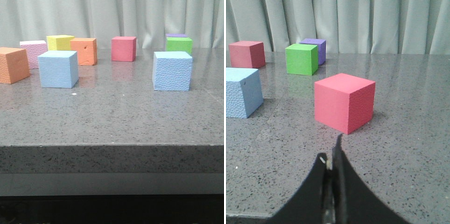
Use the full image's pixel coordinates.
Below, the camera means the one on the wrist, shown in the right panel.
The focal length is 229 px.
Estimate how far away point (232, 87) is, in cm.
32.8
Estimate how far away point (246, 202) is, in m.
0.205
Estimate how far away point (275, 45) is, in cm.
75.4
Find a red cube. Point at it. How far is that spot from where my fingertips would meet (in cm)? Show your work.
Where the fingertips would meet: pixel (333, 169), depth ≈ 11.7 cm
Red cube: pixel (344, 102), depth ≈ 28.9 cm
Forward = object depth - fingertip depth = 28.9 - 11.7 = 17.2 cm
Right of the fingertips ≈ 1.9 cm
Down from the fingertips ≈ -3.7 cm
Distance = √(forward² + right² + down²) = √(17.2² + 1.9² + (-3.7)²) = 17.7 cm
